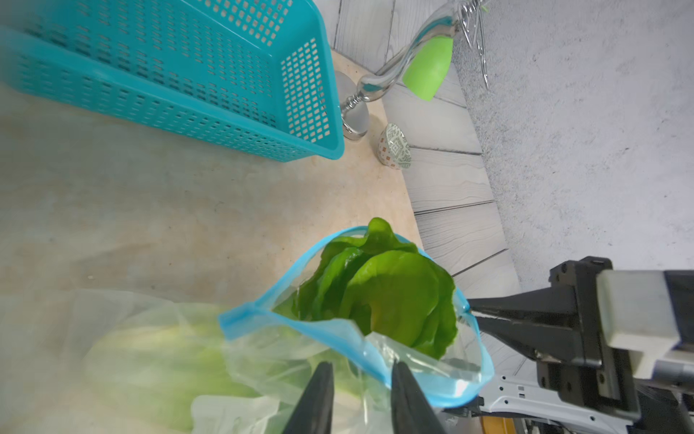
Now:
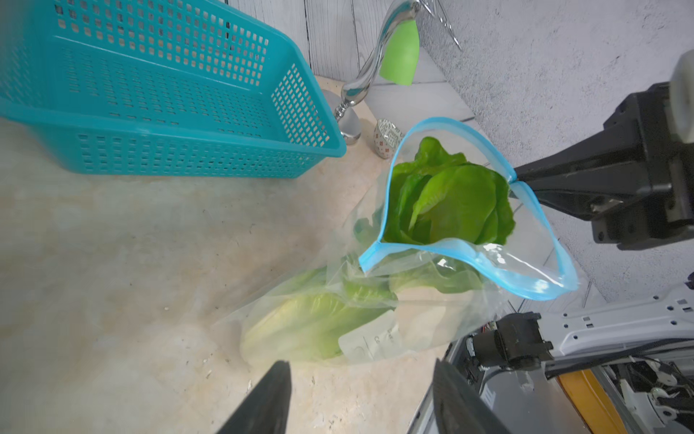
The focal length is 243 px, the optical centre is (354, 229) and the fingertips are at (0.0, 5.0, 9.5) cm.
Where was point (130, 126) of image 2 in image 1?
[86, 64]
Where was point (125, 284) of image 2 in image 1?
[44, 238]
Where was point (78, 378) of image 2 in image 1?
out of view
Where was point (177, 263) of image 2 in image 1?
[117, 227]
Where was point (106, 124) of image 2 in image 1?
[53, 54]
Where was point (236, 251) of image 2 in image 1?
[192, 228]
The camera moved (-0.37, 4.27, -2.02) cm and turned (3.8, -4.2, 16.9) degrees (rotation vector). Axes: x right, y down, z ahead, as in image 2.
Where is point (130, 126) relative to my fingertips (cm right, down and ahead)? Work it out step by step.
Same point in image 1: (86, 64)
Lens distortion: small
Without the rotation = (86, 64) rotated by (-3.8, 4.2, -16.9) degrees = (100, 170)
Shift in y = 170 - 126 = 44 px
Pixels from centre = 170 - 229 = -59 px
Depth = (focal length * move down - pixels from centre * move ahead) / shift = (243 * 4.27 - (-59) * (-2.02)) / 44 = (1037.61 - 119.18) / 44 = 918.43 / 44 = 20.9 cm
Right of the camera ≈ -19.3 cm
Down from the camera ≈ -8.3 cm
Offset = (right, down, depth) - fingertips = (-19.3, -8.3, 20.9) - (0.0, 5.0, 9.5) = (-19.3, -13.3, 11.4) cm
Would closing now pinch that exact spot? no
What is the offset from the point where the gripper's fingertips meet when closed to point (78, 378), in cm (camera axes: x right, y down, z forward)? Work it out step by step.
Same point in image 1: out of view, so can't triangulate
Estimated depth ≈ 19.2 cm
Right of the camera ≈ -21.9 cm
Down from the camera ≈ 11.0 cm
Offset = (right, down, depth) - fingertips = (-21.9, 11.0, 19.2) - (0.0, 5.0, 9.5) = (-21.9, 6.0, 9.7) cm
Would closing now pinch that exact spot? no
